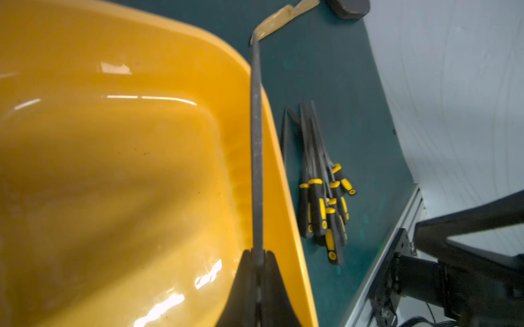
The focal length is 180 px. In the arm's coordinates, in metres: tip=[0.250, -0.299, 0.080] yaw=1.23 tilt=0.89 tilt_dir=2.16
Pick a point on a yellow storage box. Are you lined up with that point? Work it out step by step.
Yellow storage box: pixel (113, 169)
Going straight down, the gripper lands at: (207, 239)
Error right in the picture ≈ -0.068 m
Error up in the picture ≈ 0.050 m
Picture right, in the arm's axes = (cos(yaw), sin(yaw)) = (cos(1.23), sin(1.23)) = (0.334, 0.942)
Picture up, in the arm's axes = (-sin(yaw), cos(yaw)) = (-0.942, 0.334)
Move = error right * picture right + error up * picture up = -0.068 * (0.334, 0.942) + 0.050 * (-0.942, 0.334) = (-0.070, -0.047) m
Target = tip + move = (0.250, -0.299) + (-0.070, -0.047) = (0.180, -0.346) m
Distance to move = sqrt((-0.070)^2 + (-0.047)^2) = 0.084 m
Lined up (within 0.02 m)? 0.084 >= 0.02, so no
